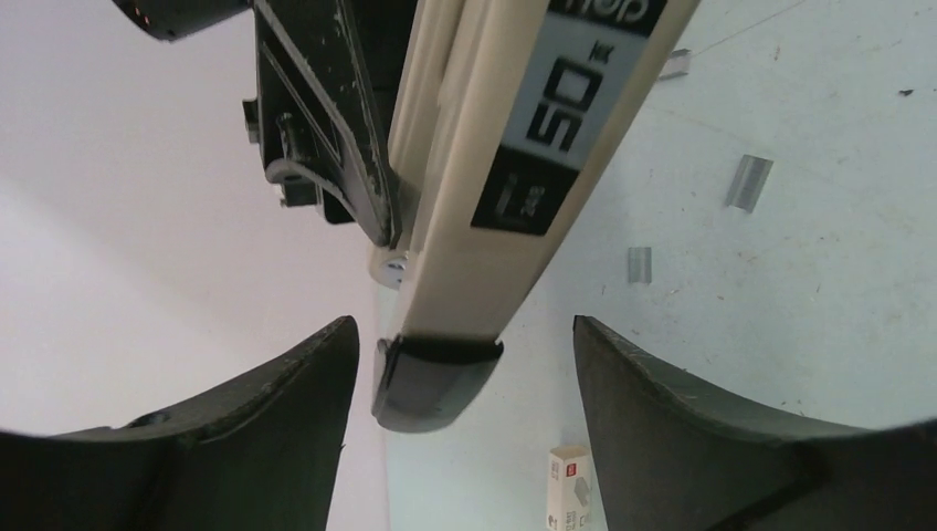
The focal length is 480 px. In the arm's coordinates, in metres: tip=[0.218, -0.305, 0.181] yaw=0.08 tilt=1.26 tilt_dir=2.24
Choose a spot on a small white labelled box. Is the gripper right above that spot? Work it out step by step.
Small white labelled box: pixel (570, 464)
Where the gripper would land: (763, 305)
Gap right in the image ≈ -0.118 m
Gap up in the image ≈ -0.112 m
Image right, in the arm's axes = (cos(yaw), sin(yaw)) = (cos(0.08), sin(0.08)) = (0.997, 0.080)
Image up, in the arm's axes = (-sin(yaw), cos(yaw)) = (-0.080, 0.997)
Move = gap right × image right + gap up × image up = -0.118 × (0.997, 0.080) + (-0.112) × (-0.080, 0.997) = (-0.109, -0.121) m
New position = tip + move = (0.218, -0.305) + (-0.109, -0.121) = (0.109, -0.426) m
Length of the move = √((-0.109)² + (-0.121)²) = 0.163 m
Lined up (within 0.02 m)? 0.163 ≥ 0.02, so no
